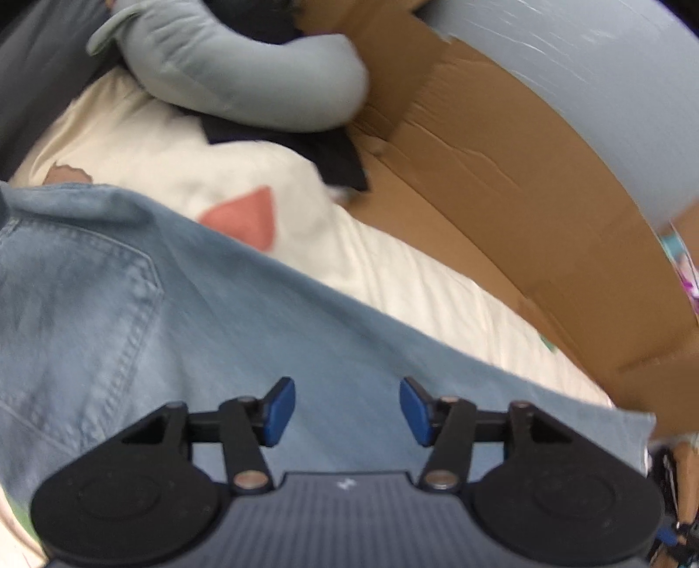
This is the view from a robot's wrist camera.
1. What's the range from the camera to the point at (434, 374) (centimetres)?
27.2
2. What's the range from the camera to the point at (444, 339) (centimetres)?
29.7
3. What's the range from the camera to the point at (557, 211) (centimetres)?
40.7
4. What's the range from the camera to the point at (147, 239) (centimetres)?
20.8
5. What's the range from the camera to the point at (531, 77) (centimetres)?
32.2
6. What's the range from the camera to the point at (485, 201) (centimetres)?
46.4
